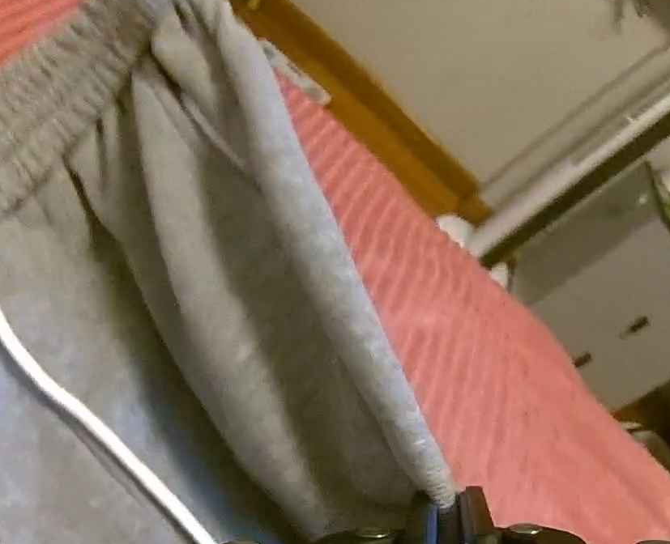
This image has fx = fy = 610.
can see the grey dresser: Y.
camera depth of the red ribbed bedspread seen at [481, 306]: 0.5 metres.
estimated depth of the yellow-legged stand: Not found.
